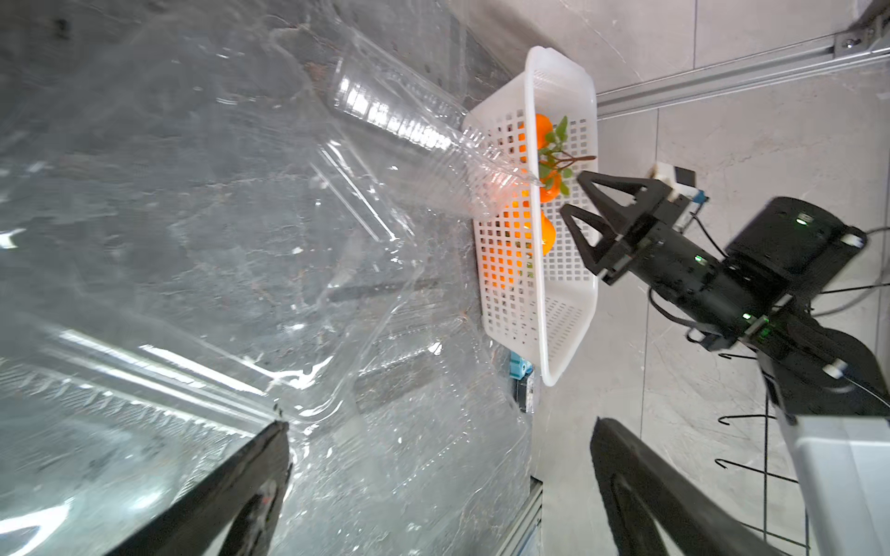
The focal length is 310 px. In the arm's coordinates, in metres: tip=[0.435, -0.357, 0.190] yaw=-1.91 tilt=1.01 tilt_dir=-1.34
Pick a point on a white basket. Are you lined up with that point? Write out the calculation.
White basket: pixel (539, 300)
Where the gripper would land if lowered vertically: (229, 354)
Error right in the image ≈ 0.247 m
Error up in the image ≈ 0.018 m
Image right, in the arm's axes = (cos(yaw), sin(yaw)) = (cos(-1.91), sin(-1.91)) = (-0.333, -0.943)
Image up, in the arm's axes = (-sin(yaw), cos(yaw)) = (0.943, -0.333)
Move = error right · image right + error up · image up = 0.247 · (-0.333, -0.943) + 0.018 · (0.943, -0.333) = (-0.065, -0.239) m
Goal = tip + move = (0.435, -0.357) + (-0.065, -0.239) = (0.370, -0.596) m
Distance to move = √((-0.065)² + (-0.239)²) = 0.248 m
Lined up (within 0.02 m)? 0.248 ≥ 0.02, so no
